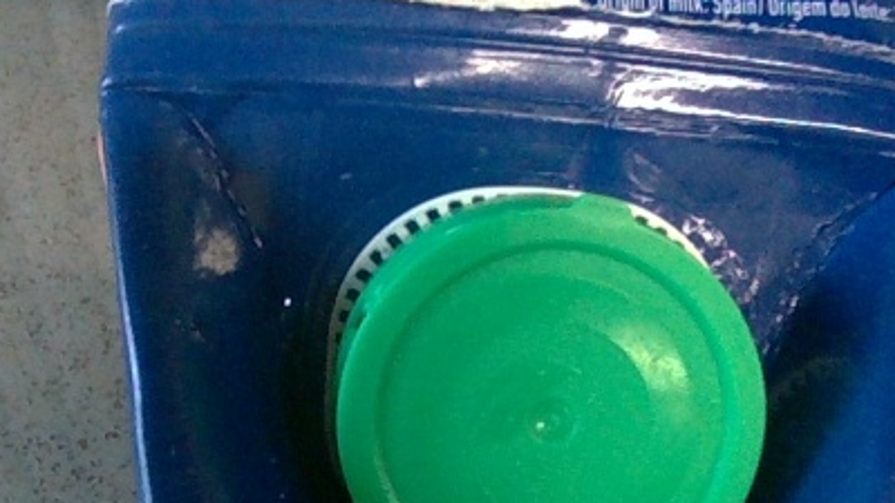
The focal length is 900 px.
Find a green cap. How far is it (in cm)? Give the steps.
Position in the image: (549, 396)
Edge pixels: (338, 440), (761, 440)
Span in the image = 761 - 338 = 423 px
Physical span ~ 3.0 cm
Depth = focal length * physical span / span in the image = 900 * 3.0 / 423 = 6.4 cm
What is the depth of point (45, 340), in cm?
28.4
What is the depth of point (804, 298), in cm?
7.2
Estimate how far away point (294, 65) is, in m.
0.063
